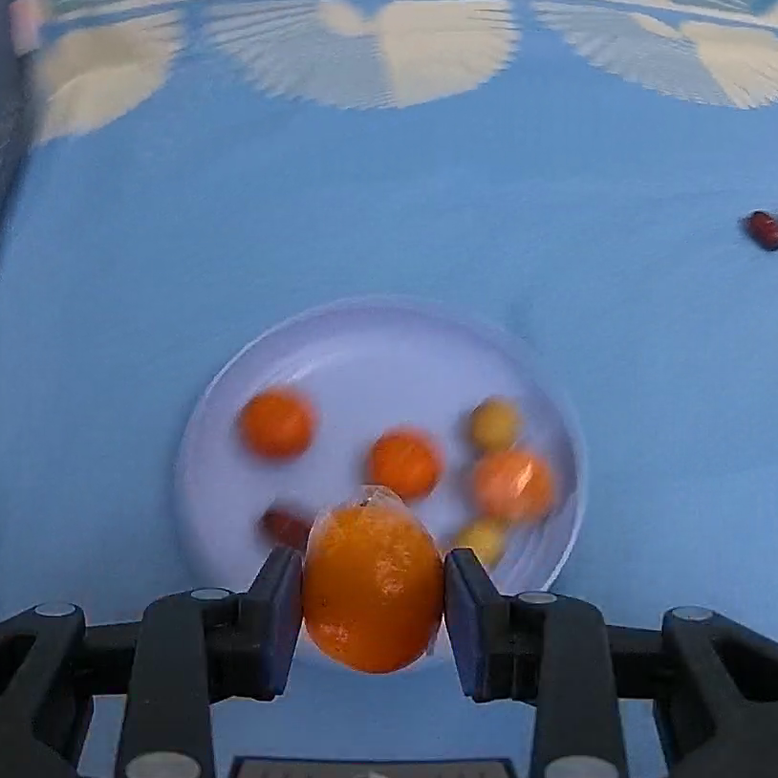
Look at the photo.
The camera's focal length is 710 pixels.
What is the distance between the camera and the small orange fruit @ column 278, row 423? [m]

0.357 metres.

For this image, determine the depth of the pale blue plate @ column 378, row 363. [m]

0.398 metres.

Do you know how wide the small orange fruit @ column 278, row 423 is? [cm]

4.0 centimetres.

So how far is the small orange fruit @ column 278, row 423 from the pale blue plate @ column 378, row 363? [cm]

7.3 centimetres.

